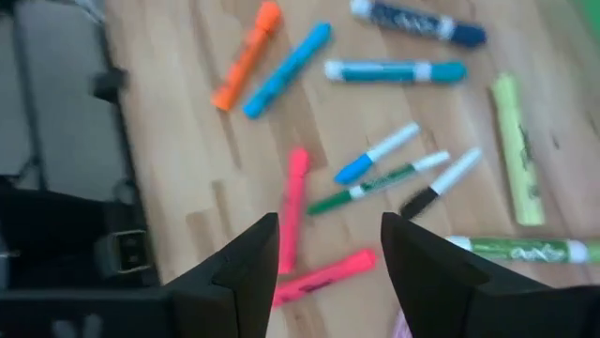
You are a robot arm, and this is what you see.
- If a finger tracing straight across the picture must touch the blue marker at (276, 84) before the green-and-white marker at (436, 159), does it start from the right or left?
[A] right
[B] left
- [B]
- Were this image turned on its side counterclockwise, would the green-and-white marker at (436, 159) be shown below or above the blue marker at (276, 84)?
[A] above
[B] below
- [A]
